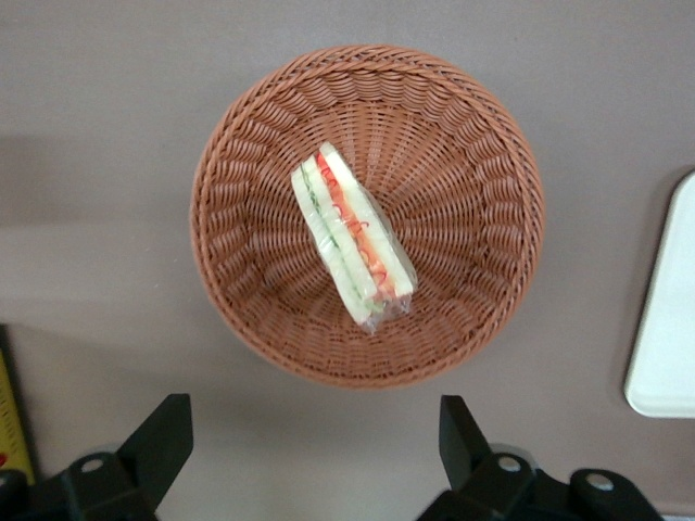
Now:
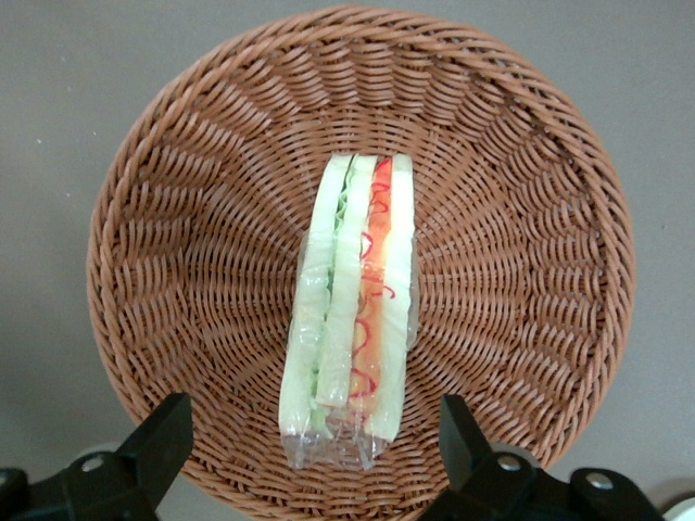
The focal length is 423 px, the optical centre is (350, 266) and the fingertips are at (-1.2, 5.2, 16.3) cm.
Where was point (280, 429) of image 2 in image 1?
[357, 322]
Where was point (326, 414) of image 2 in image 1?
[372, 301]
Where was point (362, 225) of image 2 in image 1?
[330, 201]
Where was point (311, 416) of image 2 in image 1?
[366, 307]
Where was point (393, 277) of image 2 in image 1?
[362, 215]
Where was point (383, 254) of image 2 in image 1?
[349, 207]
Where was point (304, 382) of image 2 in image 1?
[353, 296]
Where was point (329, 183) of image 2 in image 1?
[299, 191]
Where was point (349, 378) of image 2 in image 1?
[372, 279]
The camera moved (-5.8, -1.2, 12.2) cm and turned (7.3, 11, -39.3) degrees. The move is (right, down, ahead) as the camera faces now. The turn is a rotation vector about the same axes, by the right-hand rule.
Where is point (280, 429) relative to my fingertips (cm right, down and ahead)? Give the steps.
In image 1: (357, 322)
Lens distortion: small
With the camera's turn undone = (357, 322) rotated by (-7.3, -11, 39.3) degrees = (223, 340)
Shift in y = 340 - 429 = -89 px
Pixels from centre = 340 - 266 = 74 px
Depth = (focal length · move down - pixels from centre · move ahead) / shift = (423 · (-1.2) - 74 · 12.2) / (-89) = (-507.6 - 902.8) / (-89) = -1410.4 / (-89) = 15.8 cm
Right of the camera = (x - centre x) · depth / focal length = (280 - 350) · 15.8 / 423 = -2.6 cm
Down from the camera = (y - centre y) · depth / focal length = (429 - 266) · 15.8 / 423 = 6.1 cm
Offset = (right, down, depth) - fingertips = (-2.6, 6.1, 15.8) - (-1.2, 5.2, 16.3) = (-1.4, 0.9, -0.5) cm
Between the fingers? yes
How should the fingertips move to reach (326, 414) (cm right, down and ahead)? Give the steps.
In image 1: (372, 301)
Lens distortion: small
With the camera's turn undone = (372, 301) rotated by (-7.3, -11, 39.3) degrees = (250, 332)
Shift in y = 332 - 414 = -82 px
Pixels from centre = 332 - 266 = 66 px
Depth = (focal length · move down - pixels from centre · move ahead) / shift = (423 · (-1.2) - 66 · 12.2) / (-82) = (-507.6 - 805.2) / (-82) = -1312.8 / (-82) = 16.0 cm
Right of the camera = (x - centre x) · depth / focal length = (326 - 350) · 16.0 / 423 = -0.9 cm
Down from the camera = (y - centre y) · depth / focal length = (414 - 266) · 16.0 / 423 = 5.6 cm
Offset = (right, down, depth) - fingertips = (-0.9, 5.6, 16.0) - (-1.2, 5.2, 16.3) = (0.3, 0.4, -0.3) cm
Between the fingers? yes
